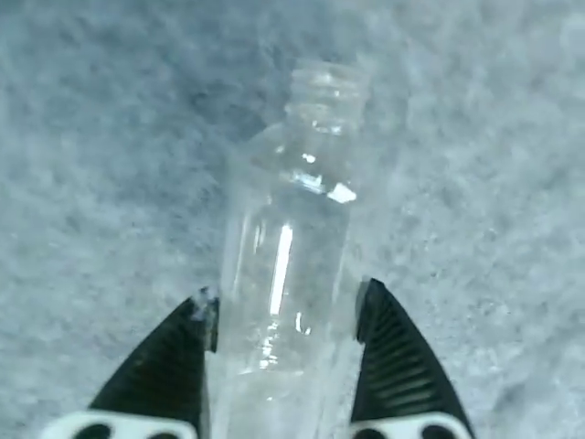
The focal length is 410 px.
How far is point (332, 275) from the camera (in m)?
0.128
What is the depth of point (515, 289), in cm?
14.2
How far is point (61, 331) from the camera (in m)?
0.142
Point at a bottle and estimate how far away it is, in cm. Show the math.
Position in the image: (293, 196)
Endpoints: (226, 247), (342, 255)
Size in the image = √((342 − 226)² + (255 − 247)²) = 116 px
Physical size ≈ 3.6 cm
Depth = focal length × physical size / size in the image = 410 × 3.6 / 116 = 12.7 cm
